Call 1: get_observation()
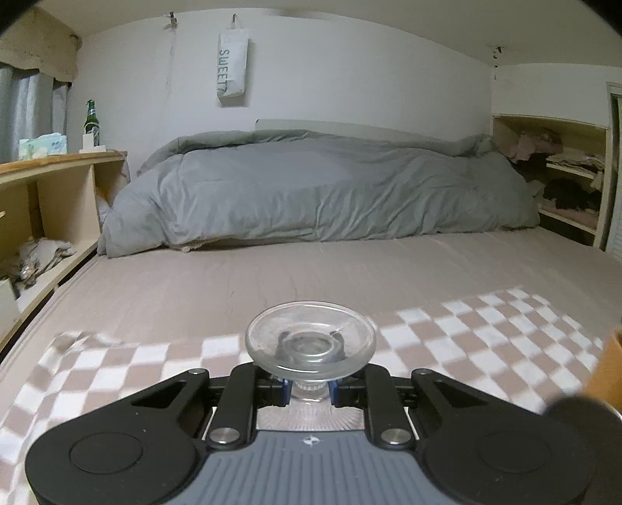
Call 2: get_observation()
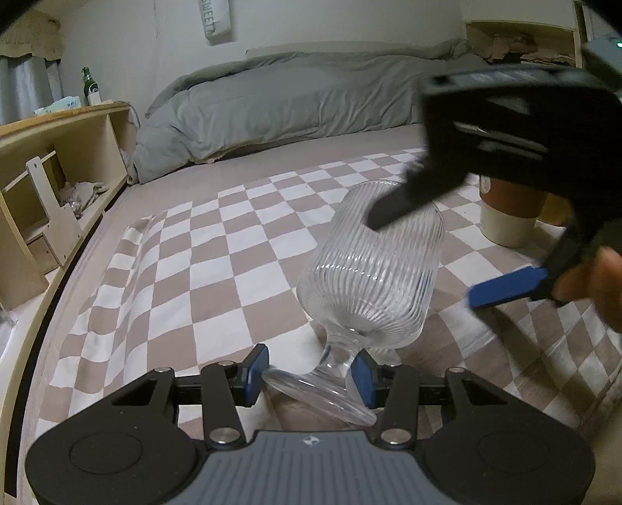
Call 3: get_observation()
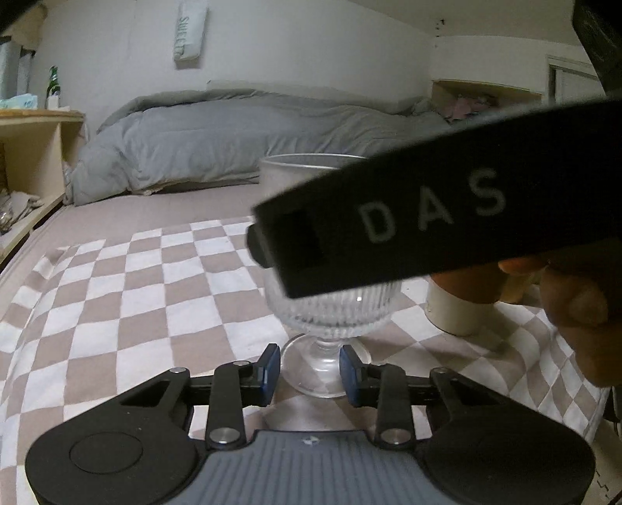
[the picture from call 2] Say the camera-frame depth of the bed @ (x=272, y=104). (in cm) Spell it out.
Eighty-six centimetres.
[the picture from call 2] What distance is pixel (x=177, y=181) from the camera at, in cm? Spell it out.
Seventy-three centimetres.
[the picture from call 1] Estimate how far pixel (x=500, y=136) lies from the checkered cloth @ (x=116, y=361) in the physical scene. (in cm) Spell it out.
Two hundred six centimetres.
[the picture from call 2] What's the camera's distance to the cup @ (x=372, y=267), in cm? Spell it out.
Twelve centimetres.
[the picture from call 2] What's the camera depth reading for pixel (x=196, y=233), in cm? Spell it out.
Thirty-two centimetres.
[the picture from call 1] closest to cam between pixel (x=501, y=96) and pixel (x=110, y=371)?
Pixel (x=110, y=371).
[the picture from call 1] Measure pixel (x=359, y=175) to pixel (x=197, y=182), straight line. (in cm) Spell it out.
Fifty-five centimetres.
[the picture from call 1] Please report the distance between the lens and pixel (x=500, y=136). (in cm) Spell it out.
One hundred thirty-six centimetres.
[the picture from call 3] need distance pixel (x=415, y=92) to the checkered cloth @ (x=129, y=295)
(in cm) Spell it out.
One hundred ninety-five centimetres.
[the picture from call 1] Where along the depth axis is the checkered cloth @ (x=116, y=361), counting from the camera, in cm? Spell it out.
Twenty-six centimetres.
